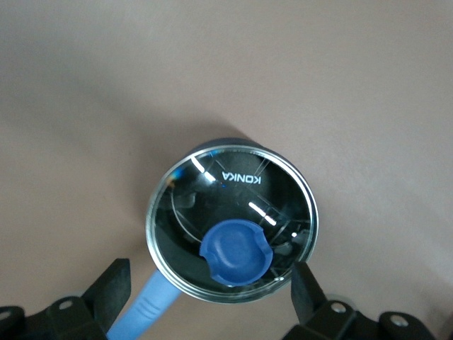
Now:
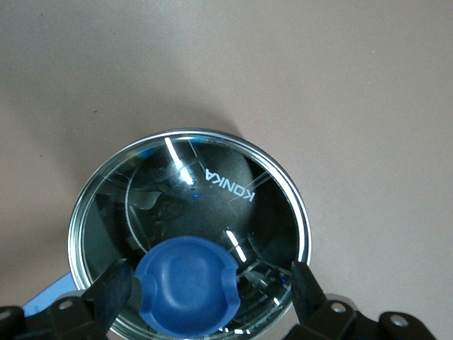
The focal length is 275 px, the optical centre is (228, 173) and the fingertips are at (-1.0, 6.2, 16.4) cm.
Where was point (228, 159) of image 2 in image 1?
[235, 159]
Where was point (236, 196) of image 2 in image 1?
[248, 184]
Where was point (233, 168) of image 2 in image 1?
[241, 165]
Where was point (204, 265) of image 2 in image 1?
[241, 235]
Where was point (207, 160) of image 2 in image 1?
[220, 166]
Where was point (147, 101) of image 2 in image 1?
[164, 133]
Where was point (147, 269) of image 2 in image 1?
[207, 249]
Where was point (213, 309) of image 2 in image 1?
[257, 260]
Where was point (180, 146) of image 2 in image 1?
[200, 161]
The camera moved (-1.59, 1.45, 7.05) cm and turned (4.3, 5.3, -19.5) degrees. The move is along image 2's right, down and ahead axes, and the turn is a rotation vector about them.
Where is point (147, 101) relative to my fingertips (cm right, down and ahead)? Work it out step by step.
In image 1: (164, 133)
Lens distortion: small
With the camera's turn undone = (164, 133) rotated by (-4.3, -5.3, 19.5) degrees = (152, 129)
Parallax in y = 129 - 101 = 28 px
Pixels from centre = 129 - 173 = -44 px
Depth = (focal length * move down - pixels from centre * move ahead) / parallax = (275 * 1.45 - (-44) * 7.05) / 28 = (398.75 - (-310.2)) / 28 = 708.95 / 28 = 25.3 cm
Right of the camera = (x - centre x) * depth / focal length = (147 - 228) * 25.3 / 275 = -7.5 cm
Down from the camera = (y - centre y) * depth / focal length = (101 - 173) * 25.3 / 275 = -6.6 cm
Offset = (right, down, depth) - fingertips = (-7.5, -6.6, 25.3) - (-1.0, 6.2, 16.4) = (-6.5, -12.8, 8.9) cm
Between the fingers? no
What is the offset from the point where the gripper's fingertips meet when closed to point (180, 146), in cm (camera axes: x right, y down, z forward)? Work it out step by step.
In image 1: (200, 161)
Lens distortion: small
With the camera's turn undone = (200, 161) rotated by (-4.3, -5.3, 19.5) degrees = (177, 168)
Parallax in y = 168 - 146 = 22 px
Pixels from centre = 168 - 173 = -5 px
Depth = (focal length * move down - pixels from centre * move ahead) / parallax = (275 * 1.45 - (-5) * 7.05) / 22 = (398.75 - (-35.25)) / 22 = 434 / 22 = 19.7 cm
Right of the camera = (x - centre x) * depth / focal length = (180 - 228) * 19.7 / 275 = -3.4 cm
Down from the camera = (y - centre y) * depth / focal length = (146 - 173) * 19.7 / 275 = -1.9 cm
Offset = (right, down, depth) - fingertips = (-3.4, -1.9, 19.7) - (-1.0, 6.2, 16.4) = (-2.4, -8.1, 3.3) cm
Between the fingers? no
